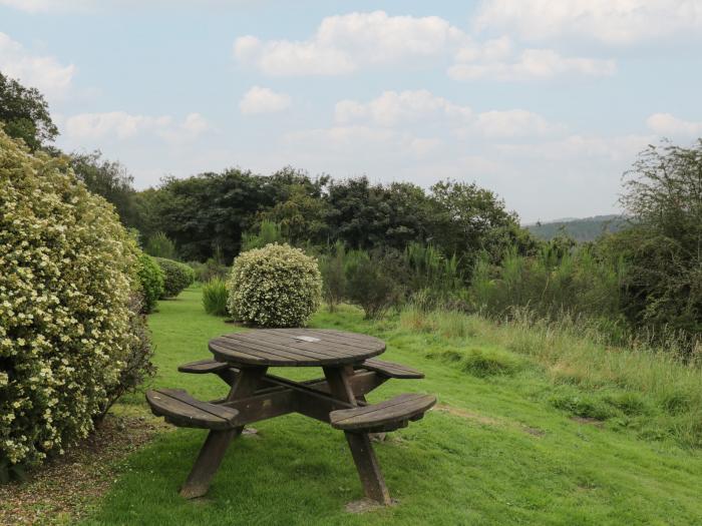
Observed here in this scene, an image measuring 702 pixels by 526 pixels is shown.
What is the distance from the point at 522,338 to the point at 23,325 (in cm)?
781

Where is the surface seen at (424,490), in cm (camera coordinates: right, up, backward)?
(50, -155, -382)

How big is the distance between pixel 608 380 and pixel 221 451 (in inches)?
232

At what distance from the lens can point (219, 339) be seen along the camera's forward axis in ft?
14.6

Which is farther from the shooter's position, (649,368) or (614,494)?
(649,368)

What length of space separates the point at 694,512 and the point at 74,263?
15.3 ft

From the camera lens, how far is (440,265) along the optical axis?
1461cm

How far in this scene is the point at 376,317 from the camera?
40.7 ft

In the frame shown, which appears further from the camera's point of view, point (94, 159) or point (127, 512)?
point (94, 159)

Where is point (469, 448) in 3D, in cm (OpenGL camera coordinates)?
(101, -158, -477)

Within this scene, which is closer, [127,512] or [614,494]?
[127,512]

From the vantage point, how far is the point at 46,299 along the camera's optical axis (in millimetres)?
3219

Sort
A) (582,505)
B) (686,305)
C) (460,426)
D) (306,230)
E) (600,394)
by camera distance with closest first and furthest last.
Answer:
(582,505) → (460,426) → (600,394) → (686,305) → (306,230)

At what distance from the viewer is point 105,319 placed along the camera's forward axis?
3.71m

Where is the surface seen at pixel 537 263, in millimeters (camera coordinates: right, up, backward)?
(3948, 0, -11883)

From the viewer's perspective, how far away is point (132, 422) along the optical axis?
4.70m

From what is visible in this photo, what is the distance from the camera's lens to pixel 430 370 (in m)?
8.16

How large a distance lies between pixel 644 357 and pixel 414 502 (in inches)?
227

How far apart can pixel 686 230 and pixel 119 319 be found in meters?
10.8

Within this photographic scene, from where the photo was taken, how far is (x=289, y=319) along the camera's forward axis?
35.1 ft

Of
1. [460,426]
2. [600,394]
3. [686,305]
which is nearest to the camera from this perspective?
[460,426]

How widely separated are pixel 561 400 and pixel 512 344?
8.31 ft

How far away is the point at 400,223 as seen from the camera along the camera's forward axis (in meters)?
27.8
